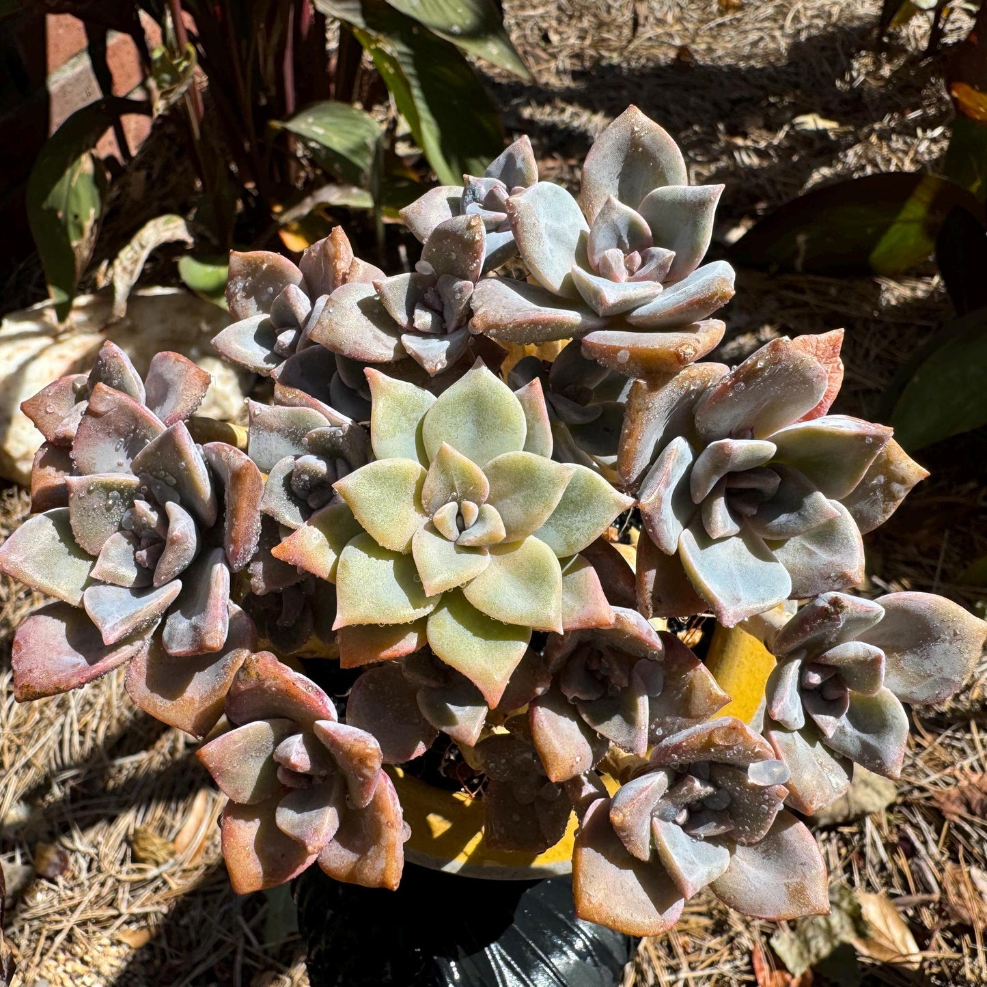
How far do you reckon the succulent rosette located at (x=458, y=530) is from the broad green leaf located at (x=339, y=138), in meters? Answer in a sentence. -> The distance from the succulent rosette located at (x=458, y=530) to the broad green leaf located at (x=339, y=138) is 0.418 m.
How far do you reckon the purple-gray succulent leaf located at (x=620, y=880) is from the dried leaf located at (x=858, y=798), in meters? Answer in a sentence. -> The distance from the purple-gray succulent leaf located at (x=620, y=880) to the dried leaf located at (x=858, y=798) is 0.314 m.
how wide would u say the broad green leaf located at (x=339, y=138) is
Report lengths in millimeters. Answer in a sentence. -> The estimated width of the broad green leaf located at (x=339, y=138) is 45 mm.
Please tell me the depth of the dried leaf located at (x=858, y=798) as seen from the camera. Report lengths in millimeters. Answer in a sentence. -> The camera sees the dried leaf located at (x=858, y=798) at a depth of 615 mm.
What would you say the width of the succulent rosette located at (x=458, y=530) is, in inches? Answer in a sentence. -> For the succulent rosette located at (x=458, y=530), the width is 3.0 in.
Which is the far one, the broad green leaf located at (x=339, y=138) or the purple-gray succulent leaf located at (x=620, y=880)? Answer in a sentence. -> Of the broad green leaf located at (x=339, y=138) and the purple-gray succulent leaf located at (x=620, y=880), the one with the larger depth is the broad green leaf.
